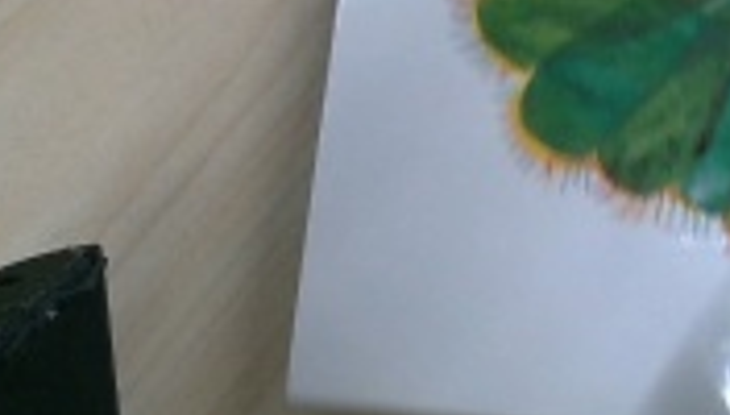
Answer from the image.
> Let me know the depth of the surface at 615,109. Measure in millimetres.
133 mm.
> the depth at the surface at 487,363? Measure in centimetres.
12.3 cm.
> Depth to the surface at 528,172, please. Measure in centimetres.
13.0 cm.
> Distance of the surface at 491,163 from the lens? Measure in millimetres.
131 mm.
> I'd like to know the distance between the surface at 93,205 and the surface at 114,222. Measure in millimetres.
5 mm.
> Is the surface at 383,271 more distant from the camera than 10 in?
No.
